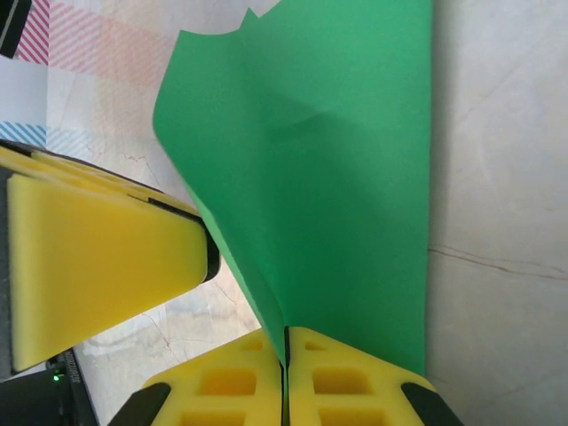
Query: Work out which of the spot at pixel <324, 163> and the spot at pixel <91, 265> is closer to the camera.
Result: The spot at pixel <91, 265>.
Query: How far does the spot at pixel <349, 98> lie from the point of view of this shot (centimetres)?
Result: 8.5 cm.
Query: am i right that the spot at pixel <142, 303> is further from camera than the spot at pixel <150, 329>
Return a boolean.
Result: False
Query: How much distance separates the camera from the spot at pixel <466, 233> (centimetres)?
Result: 6.9 cm.
